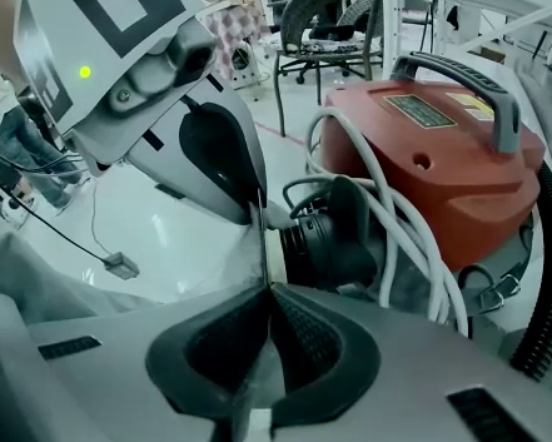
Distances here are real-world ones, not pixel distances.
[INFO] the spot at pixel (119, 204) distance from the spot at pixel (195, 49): 119.1 centimeters
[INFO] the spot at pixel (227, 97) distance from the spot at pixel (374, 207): 13.2 centimeters
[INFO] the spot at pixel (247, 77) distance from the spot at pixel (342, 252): 168.0 centimeters
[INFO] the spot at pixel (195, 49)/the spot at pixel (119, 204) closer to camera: The spot at pixel (195, 49)
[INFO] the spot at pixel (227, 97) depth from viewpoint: 12.4 centimeters
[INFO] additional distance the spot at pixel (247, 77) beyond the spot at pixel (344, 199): 115.7 centimeters
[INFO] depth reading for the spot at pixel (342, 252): 12.4 centimeters
